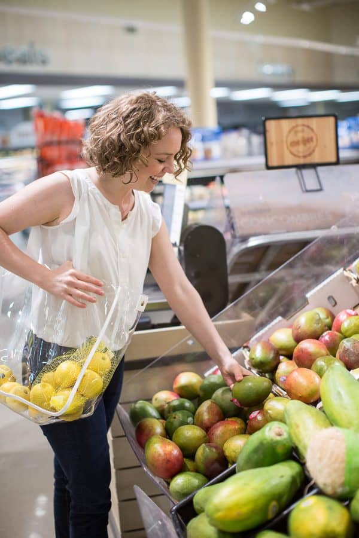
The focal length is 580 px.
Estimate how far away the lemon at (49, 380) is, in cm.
144.6
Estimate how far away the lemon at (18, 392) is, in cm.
146.2
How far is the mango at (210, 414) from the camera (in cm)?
169.9
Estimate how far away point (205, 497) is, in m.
1.23
